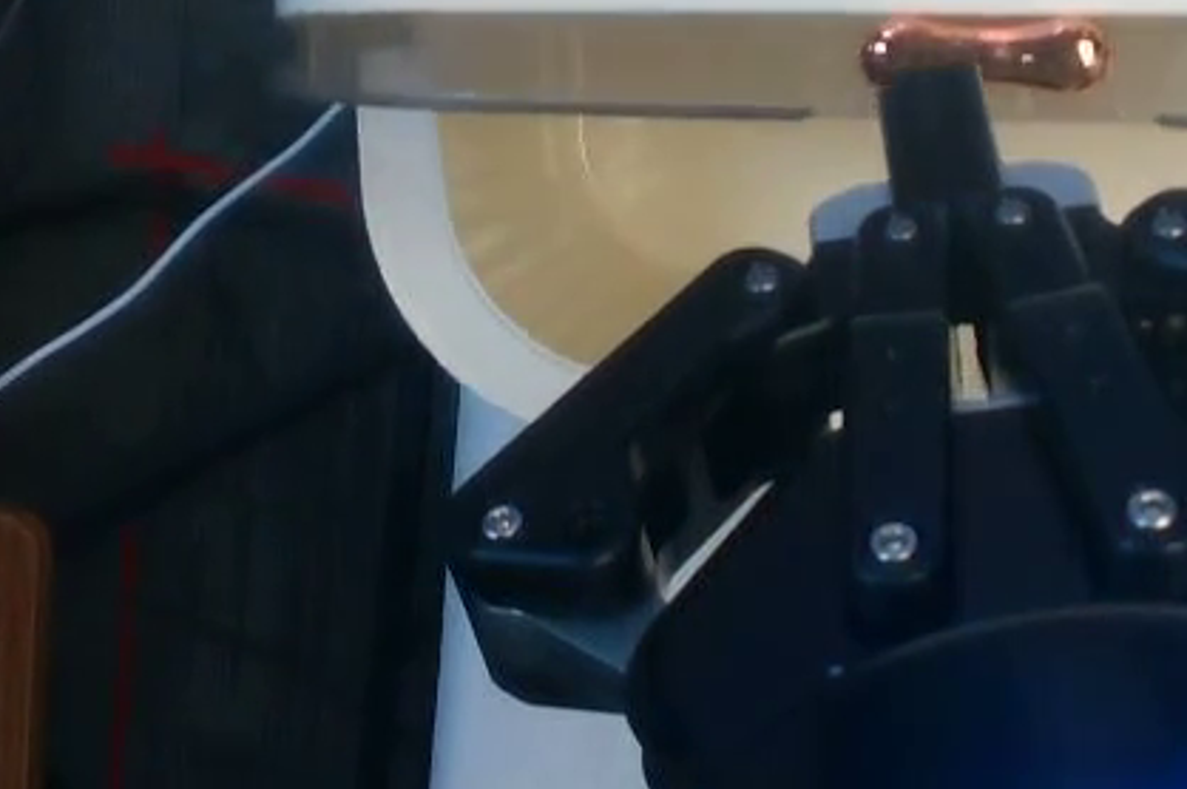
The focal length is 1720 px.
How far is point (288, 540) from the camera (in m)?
1.565
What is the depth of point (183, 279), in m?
1.518
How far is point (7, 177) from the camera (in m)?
1.534
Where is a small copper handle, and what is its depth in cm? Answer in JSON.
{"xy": [1054, 55], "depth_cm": 30.4}
